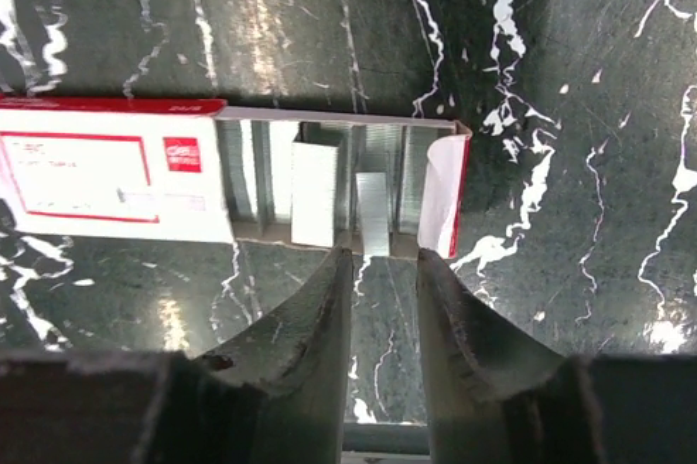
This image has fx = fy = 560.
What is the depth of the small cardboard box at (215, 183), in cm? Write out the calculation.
True span ≈ 4.0 cm
Edge pixels: (212, 241), (221, 100)
Apparent span = sqrt((221 - 212)^2 + (241 - 100)^2) = 141 px
Depth = focal length * true span / apparent span = 560 * 4.0 / 141 = 15.9 cm
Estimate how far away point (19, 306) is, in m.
0.194
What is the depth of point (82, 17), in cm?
14.2
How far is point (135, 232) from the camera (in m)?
0.160
